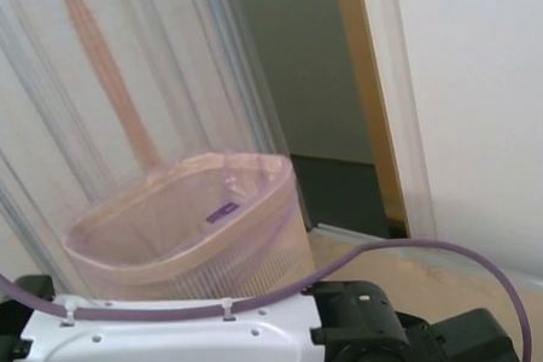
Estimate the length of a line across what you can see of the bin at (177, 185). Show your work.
Actual size ≈ 24.7 cm
Edges: (73, 258), (299, 209)
Size in pixels = sqrt((299 - 73)^2 + (258 - 209)^2) = 231 px
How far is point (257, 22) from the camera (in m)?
2.986
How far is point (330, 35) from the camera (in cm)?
264.0
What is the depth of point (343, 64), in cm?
268.1
